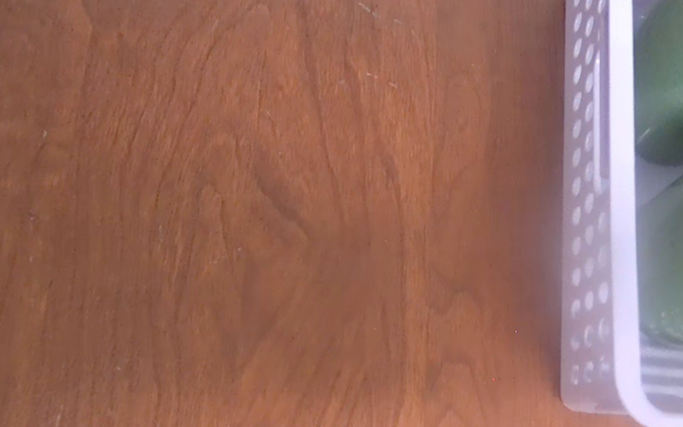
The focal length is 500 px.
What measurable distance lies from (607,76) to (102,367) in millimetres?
235

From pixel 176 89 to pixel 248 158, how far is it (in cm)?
4.4

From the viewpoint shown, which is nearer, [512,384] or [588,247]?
[588,247]

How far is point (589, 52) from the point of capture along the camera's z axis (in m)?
0.243

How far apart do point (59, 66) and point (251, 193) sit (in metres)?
0.095

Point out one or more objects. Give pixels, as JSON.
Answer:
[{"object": "basket", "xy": [600, 349]}]

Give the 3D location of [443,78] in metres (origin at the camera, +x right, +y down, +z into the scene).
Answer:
(0.057, -0.066, 0.282)

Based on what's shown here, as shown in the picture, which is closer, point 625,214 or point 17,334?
point 625,214

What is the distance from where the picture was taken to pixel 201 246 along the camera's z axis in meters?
0.252

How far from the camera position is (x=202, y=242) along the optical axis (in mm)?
252

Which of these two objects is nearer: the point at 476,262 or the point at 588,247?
the point at 588,247

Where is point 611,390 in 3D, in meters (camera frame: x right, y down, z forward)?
(0.097, 0.059, 0.159)

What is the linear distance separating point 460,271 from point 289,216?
8.5 centimetres

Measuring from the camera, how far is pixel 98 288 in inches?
9.68

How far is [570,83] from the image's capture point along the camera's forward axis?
266 millimetres

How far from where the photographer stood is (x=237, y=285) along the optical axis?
0.246 m

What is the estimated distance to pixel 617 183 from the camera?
176 mm

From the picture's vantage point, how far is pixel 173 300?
24.4cm
